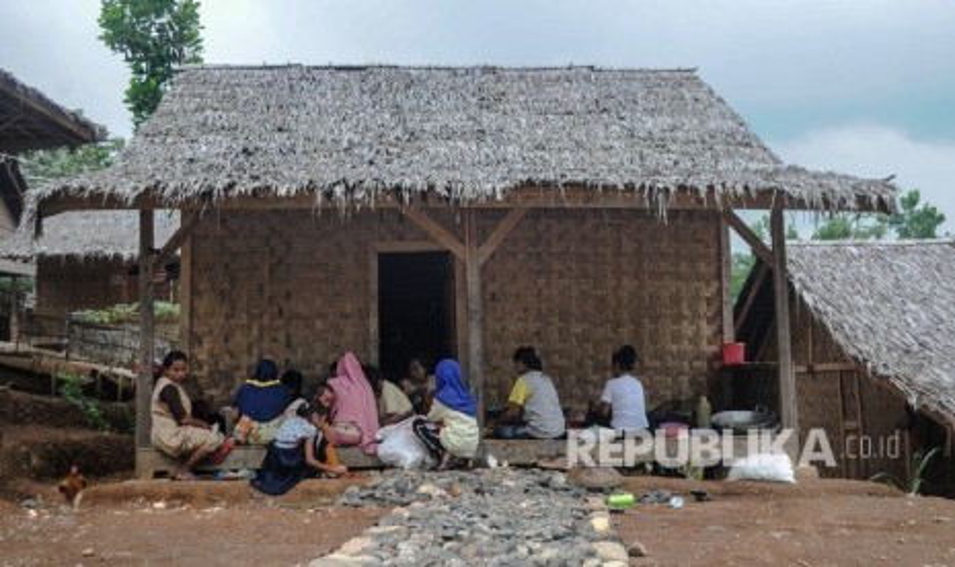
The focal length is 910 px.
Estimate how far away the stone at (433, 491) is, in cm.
706.1
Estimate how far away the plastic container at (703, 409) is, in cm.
899.2
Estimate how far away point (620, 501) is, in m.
7.121
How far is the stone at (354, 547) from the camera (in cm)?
526.2
